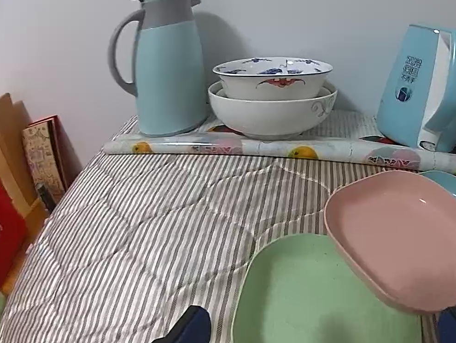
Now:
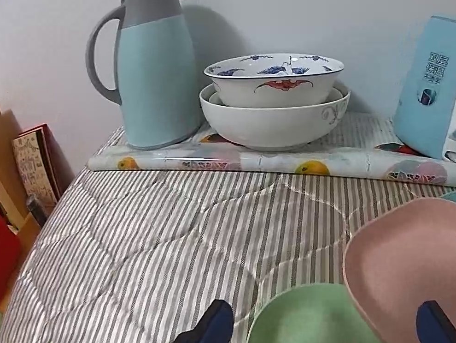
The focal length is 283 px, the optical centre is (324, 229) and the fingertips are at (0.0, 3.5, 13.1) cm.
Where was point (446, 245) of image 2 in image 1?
[411, 208]
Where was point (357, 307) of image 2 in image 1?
[338, 252]
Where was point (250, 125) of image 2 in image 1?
[252, 115]
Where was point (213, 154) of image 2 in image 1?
[219, 140]
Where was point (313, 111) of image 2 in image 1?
[304, 104]
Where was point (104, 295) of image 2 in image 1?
[120, 252]
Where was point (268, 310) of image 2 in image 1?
[262, 254]
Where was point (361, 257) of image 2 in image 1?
[339, 214]
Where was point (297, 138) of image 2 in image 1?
[291, 128]
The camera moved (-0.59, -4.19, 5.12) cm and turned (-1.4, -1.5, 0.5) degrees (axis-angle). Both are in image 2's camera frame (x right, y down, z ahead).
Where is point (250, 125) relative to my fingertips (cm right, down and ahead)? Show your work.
Match in image 1: (252, 115)
Lens distortion: too large to triangulate
Depth ≈ 28.0 cm
Right of the camera ≈ -7.9 cm
Down from the camera ≈ -11.0 cm
Offset = (right, down, depth) - fingertips = (-7.9, -11.0, 28.0) - (0.0, 3.5, 13.1) = (-7.9, -14.5, 14.9) cm
Between the fingers? no
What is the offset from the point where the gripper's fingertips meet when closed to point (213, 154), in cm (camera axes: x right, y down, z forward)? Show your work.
Match in image 1: (219, 140)
Lens distortion: too large to triangulate
Depth ≈ 31.2 cm
Right of the camera ≈ -13.3 cm
Down from the camera ≈ -8.9 cm
Offset = (right, down, depth) - fingertips = (-13.3, -8.9, 31.2) - (0.0, 3.5, 13.1) = (-13.3, -12.4, 18.1) cm
Between the fingers? no
